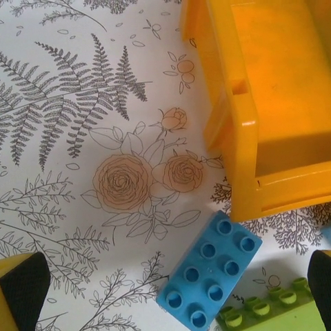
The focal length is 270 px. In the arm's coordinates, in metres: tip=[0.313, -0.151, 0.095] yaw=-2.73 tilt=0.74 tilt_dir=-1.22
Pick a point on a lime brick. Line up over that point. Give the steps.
Lime brick: at (270, 312)
Spot straight below the gripper: (170, 255)
Error right in the picture ≈ 0.053 m
Error up in the picture ≈ -0.030 m
Picture right, in the arm's axes = (cos(yaw), sin(yaw)) = (cos(-2.73), sin(-2.73)) = (-0.916, -0.400)
Picture up, in the arm's axes = (-sin(yaw), cos(yaw)) = (0.400, -0.916)
Move = error right × picture right + error up × picture up = 0.053 × (-0.916, -0.400) + (-0.030) × (0.400, -0.916) = (-0.061, 0.006) m
Goal = tip + move = (0.313, -0.151) + (-0.061, 0.006) = (0.252, -0.145) m
Length of the move = √((-0.061)² + 0.006²) = 0.061 m
Lined up before moving (within 0.02 m)? 0.061 ≥ 0.02, so no
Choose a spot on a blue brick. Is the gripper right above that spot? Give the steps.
Blue brick: at (211, 276)
Spot straight below the gripper: (170, 255)
Error right in the picture ≈ 0.023 m
Error up in the picture ≈ -0.011 m
Picture right, in the arm's axes = (cos(yaw), sin(yaw)) = (cos(-2.73), sin(-2.73)) = (-0.916, -0.400)
Picture up, in the arm's axes = (-sin(yaw), cos(yaw)) = (0.400, -0.916)
Move = error right × picture right + error up × picture up = 0.023 × (-0.916, -0.400) + (-0.011) × (0.400, -0.916) = (-0.025, 0.001) m
Goal = tip + move = (0.313, -0.151) + (-0.025, 0.001) = (0.288, -0.150) m
Length of the move = √((-0.025)² + 0.001²) = 0.025 m
Lined up (within 0.02 m)? 0.025 ≥ 0.02, so no
